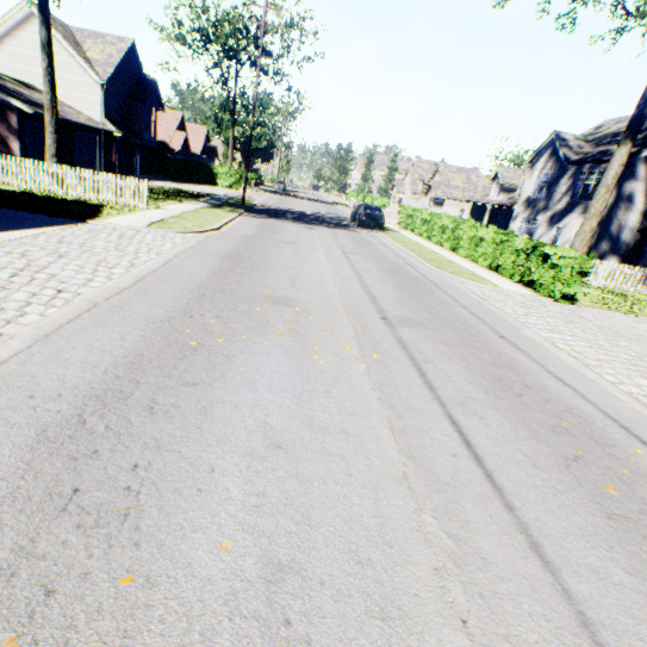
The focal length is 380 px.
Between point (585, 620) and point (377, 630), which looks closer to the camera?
point (377, 630)

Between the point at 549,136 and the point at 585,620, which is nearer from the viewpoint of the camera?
the point at 585,620

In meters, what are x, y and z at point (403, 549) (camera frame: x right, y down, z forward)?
(0.60, 1.73, 2.98)

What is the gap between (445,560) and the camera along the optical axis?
2.98 meters

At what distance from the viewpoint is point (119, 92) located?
31.9 metres

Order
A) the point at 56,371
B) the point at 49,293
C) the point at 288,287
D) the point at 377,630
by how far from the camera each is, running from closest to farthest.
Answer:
1. the point at 377,630
2. the point at 56,371
3. the point at 49,293
4. the point at 288,287

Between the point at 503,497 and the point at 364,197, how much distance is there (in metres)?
55.3

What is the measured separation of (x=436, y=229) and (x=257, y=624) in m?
25.3

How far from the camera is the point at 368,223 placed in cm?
2653

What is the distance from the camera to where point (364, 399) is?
16.3 ft

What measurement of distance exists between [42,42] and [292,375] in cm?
1945

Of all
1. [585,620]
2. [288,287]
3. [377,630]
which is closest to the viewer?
[377,630]

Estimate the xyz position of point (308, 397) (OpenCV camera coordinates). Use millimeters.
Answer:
(-204, 913, 4729)

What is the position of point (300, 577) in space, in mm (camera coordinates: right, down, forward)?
(-160, 1713, 2594)

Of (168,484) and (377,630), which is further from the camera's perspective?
(168,484)

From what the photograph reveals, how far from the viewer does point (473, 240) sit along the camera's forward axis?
774 inches

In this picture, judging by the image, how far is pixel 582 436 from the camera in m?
5.20

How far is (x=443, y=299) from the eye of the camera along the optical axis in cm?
1106

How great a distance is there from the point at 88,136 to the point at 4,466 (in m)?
33.8

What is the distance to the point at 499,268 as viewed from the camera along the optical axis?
56.9 feet

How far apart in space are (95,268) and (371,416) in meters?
6.47

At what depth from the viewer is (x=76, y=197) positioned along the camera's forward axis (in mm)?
16706

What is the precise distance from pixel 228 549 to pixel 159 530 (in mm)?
515
